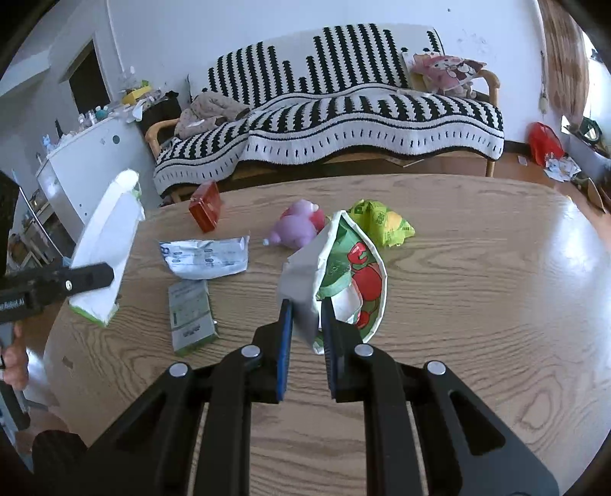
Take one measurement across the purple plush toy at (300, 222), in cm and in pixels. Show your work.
True span ≈ 6.6 cm
Edges: (282, 243), (317, 204)
Apparent span = sqrt((317 - 282)^2 + (243 - 204)^2) = 52 px
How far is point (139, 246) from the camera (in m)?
0.404
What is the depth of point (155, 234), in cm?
42.0
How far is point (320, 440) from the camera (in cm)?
13.6
